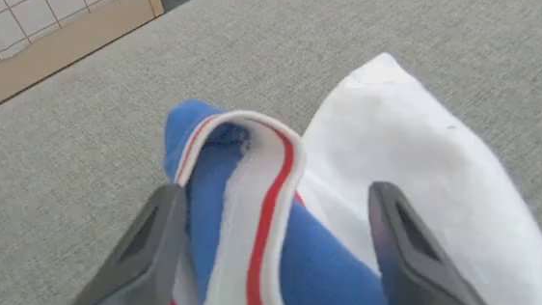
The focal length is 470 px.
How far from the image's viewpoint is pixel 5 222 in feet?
0.526

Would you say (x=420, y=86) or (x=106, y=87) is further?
(x=106, y=87)

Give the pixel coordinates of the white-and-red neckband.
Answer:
(230,299)

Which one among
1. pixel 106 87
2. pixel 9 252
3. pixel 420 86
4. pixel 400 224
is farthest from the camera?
pixel 106 87

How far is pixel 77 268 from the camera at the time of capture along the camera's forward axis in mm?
145

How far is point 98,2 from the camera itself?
2.300 ft

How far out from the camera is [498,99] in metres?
0.174

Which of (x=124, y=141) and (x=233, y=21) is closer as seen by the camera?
(x=124, y=141)

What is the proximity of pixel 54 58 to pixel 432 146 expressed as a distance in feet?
2.273

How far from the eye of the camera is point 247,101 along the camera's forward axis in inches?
7.34

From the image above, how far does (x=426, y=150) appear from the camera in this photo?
0.463 ft

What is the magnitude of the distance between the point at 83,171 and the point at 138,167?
0.021m

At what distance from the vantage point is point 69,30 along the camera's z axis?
697 mm

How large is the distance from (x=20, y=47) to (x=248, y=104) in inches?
23.88

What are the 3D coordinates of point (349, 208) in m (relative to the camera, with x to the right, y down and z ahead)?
(0.022, 0.016, 0.135)

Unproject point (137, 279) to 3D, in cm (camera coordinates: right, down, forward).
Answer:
(-2.3, 2.1, 7.8)

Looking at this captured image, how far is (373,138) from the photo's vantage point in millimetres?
153

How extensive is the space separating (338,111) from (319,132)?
1.1 cm
